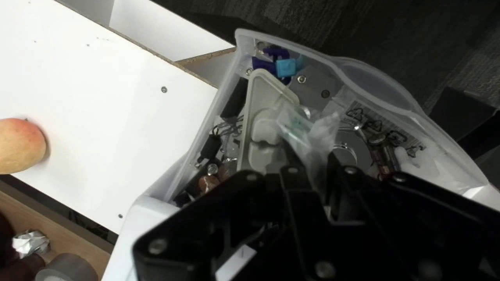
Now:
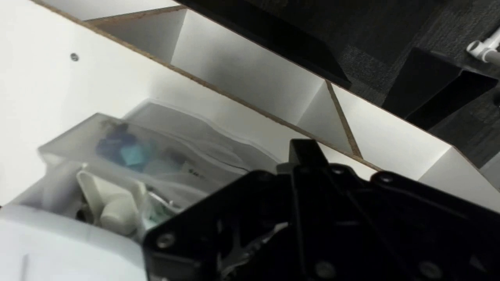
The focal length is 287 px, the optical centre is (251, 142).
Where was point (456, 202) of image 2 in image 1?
on the gripper
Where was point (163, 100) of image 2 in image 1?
hidden
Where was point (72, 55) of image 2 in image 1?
[162, 88]
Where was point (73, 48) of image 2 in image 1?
[163, 83]
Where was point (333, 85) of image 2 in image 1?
hidden
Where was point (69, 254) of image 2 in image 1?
hidden
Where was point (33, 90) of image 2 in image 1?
[124, 114]
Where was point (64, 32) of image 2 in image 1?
[158, 70]
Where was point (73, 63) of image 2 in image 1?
[163, 94]
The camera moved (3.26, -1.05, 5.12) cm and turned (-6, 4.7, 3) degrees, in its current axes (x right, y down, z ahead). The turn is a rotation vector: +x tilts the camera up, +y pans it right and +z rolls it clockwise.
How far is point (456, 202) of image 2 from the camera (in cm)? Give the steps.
In image 1: it moves with the camera, so can't triangulate
Depth ~ 10.6 cm
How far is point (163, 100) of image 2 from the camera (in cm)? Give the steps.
In image 1: hidden, so can't triangulate
Depth ~ 28.9 cm
